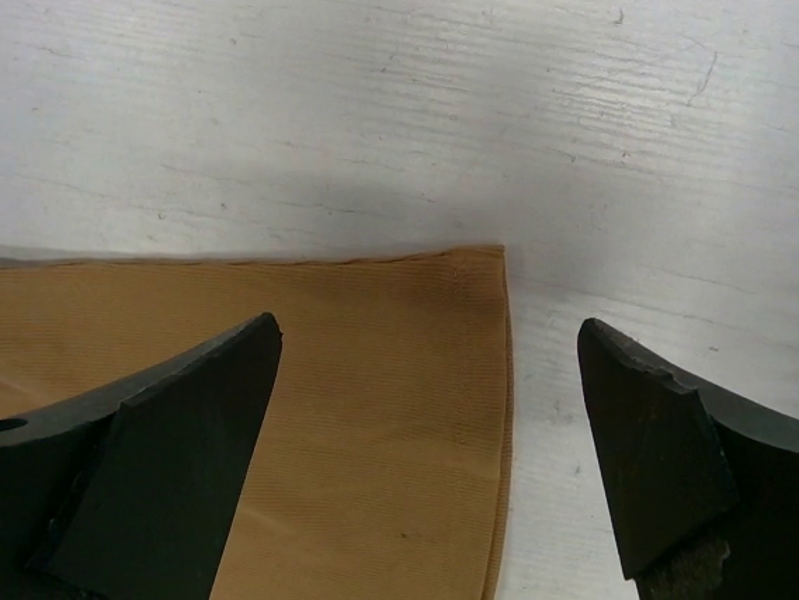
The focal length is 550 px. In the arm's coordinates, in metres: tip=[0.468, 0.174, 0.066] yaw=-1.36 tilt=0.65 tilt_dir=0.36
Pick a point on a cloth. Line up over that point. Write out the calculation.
Cloth: pixel (375, 498)
Where the gripper would land: (446, 286)
Gap right in the image ≈ -0.029 m
Gap up in the image ≈ -0.092 m
Image right, in the arm's axes = (cos(yaw), sin(yaw)) = (cos(-1.36), sin(-1.36)) = (0.209, -0.978)
Image up, in the arm's axes = (-sin(yaw), cos(yaw)) = (0.978, 0.209)
Move = gap right × image right + gap up × image up = -0.029 × (0.209, -0.978) + (-0.092) × (0.978, 0.209) = (-0.096, 0.009) m
Target = tip + move = (0.468, 0.174) + (-0.096, 0.009) = (0.372, 0.183) m
Distance to move = √((-0.096)² + 0.009²) = 0.096 m
Lined up already (within 0.02 m)? 0.096 ≥ 0.02, so no
